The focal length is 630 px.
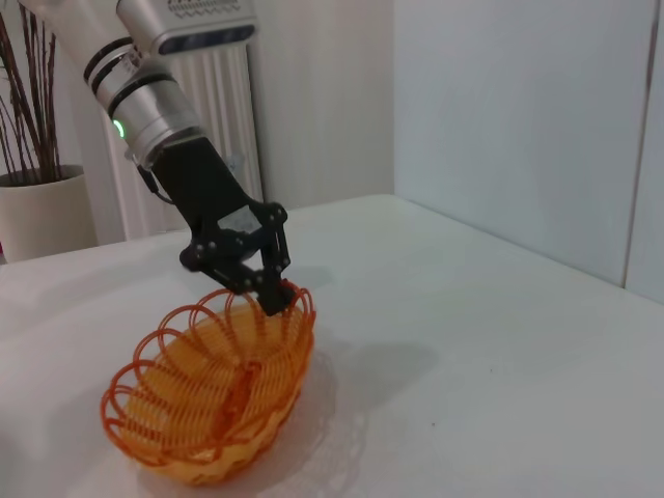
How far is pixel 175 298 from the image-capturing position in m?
0.59

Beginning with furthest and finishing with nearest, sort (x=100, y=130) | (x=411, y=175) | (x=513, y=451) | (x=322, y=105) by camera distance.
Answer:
(x=100, y=130) → (x=322, y=105) → (x=411, y=175) → (x=513, y=451)

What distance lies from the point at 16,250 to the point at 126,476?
68.56 inches

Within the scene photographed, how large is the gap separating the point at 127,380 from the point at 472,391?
0.776ft

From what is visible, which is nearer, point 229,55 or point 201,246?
point 201,246

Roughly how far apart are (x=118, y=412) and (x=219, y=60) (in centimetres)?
150.5

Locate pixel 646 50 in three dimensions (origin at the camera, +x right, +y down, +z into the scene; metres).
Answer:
(0.232, -0.151, 0.478)

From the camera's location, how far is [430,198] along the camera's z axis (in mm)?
800

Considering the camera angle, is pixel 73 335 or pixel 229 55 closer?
pixel 73 335

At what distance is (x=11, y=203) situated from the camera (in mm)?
1821

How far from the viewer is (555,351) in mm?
457

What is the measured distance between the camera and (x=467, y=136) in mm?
703

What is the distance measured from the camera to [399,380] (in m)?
0.43

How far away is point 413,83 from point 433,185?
0.13 meters

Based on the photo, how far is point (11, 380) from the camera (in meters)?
0.47

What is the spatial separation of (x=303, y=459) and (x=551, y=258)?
36.3 centimetres

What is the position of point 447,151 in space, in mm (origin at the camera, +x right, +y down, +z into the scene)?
(129, -116, 745)

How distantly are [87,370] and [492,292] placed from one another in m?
0.34

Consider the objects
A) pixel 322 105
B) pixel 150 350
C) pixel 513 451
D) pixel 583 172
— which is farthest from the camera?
pixel 322 105

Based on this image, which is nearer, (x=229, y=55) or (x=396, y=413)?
(x=396, y=413)

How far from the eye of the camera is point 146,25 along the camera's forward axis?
1.108ft

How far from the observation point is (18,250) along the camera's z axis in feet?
6.17

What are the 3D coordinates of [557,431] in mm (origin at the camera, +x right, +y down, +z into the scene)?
(128, 106, 371)
